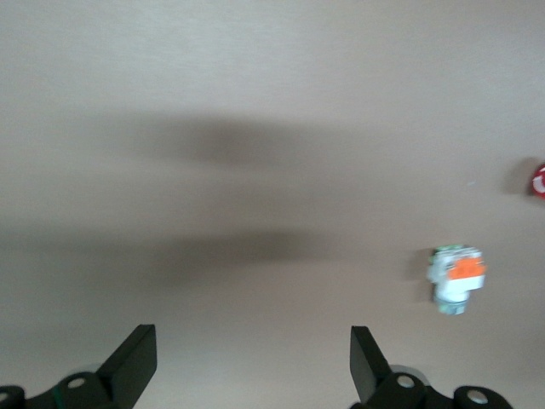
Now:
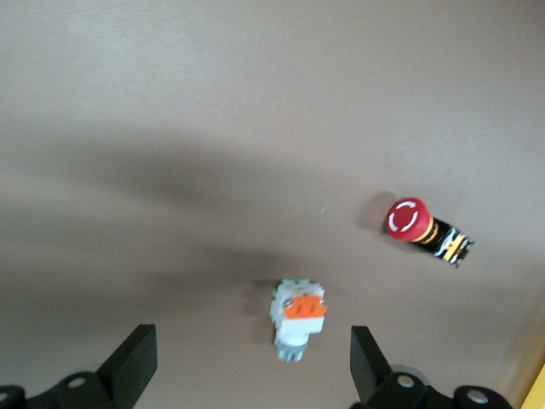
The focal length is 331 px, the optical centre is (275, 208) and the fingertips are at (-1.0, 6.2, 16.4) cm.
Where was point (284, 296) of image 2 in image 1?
[445, 261]
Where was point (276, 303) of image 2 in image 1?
[434, 268]
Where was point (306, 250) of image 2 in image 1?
[457, 219]
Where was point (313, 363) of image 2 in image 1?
[476, 314]
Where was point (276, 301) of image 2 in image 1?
[434, 266]
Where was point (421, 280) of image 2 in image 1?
out of view
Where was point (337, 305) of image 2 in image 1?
[497, 264]
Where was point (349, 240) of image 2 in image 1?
[498, 206]
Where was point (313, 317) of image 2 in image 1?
[472, 276]
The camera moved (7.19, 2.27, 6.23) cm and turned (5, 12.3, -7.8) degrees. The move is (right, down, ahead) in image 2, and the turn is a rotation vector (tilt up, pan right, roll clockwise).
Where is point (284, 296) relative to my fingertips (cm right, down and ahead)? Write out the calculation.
In image 1: (445, 261)
Lens distortion: small
With the camera's turn undone = (445, 261) rotated by (-5, -12.3, 7.8) degrees = (356, 303)
Shift in x = 356 - 284 = 72 px
Pixels from centre = 356 - 275 = 81 px
Depth = (focal length · move right - pixels from centre · move ahead) / shift = (331 · 7.19 - 81 · 6.23) / 72 = (2379.89 - 504.63) / 72 = 1875.26 / 72 = 26.0 cm
Right of the camera = (x - centre x) · depth / focal length = (284 - 275) · 26.0 / 331 = 0.7 cm
Down from the camera = (y - centre y) · depth / focal length = (296 - 208) · 26.0 / 331 = 6.9 cm
Offset = (right, down, depth) - fingertips = (0.7, 6.9, 26.0) - (-1.0, 6.2, 16.4) = (1.7, 0.7, 9.6) cm
If I closed now, would that point be between the fingertips? no
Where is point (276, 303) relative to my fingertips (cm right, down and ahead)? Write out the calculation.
In image 1: (434, 268)
Lens distortion: small
With the camera's turn undone = (434, 268) rotated by (-5, -12.3, 7.8) degrees = (345, 308)
Shift in x = 345 - 276 = 69 px
Pixels from centre = 345 - 275 = 70 px
Depth = (focal length · move right - pixels from centre · move ahead) / shift = (331 · 7.19 - 70 · 6.23) / 69 = (2379.89 - 436.1) / 69 = 1943.79 / 69 = 28.2 cm
Right of the camera = (x - centre x) · depth / focal length = (276 - 275) · 28.2 / 331 = 0.1 cm
Down from the camera = (y - centre y) · depth / focal length = (303 - 208) · 28.2 / 331 = 8.1 cm
Offset = (right, down, depth) - fingertips = (0.1, 8.1, 28.2) - (-1.0, 6.2, 16.4) = (1.1, 1.9, 11.8) cm
If I closed now, would that point be between the fingertips? no
